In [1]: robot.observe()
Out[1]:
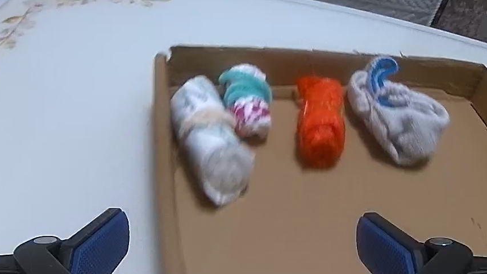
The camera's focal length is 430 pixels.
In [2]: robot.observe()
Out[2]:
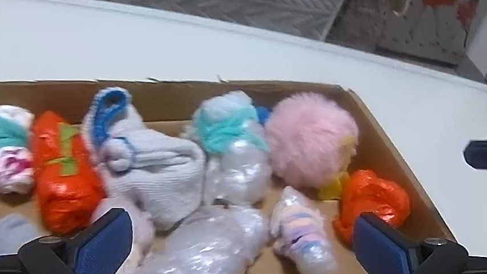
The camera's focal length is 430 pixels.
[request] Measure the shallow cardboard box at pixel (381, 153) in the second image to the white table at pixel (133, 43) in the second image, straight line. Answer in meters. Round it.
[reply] 0.25 m
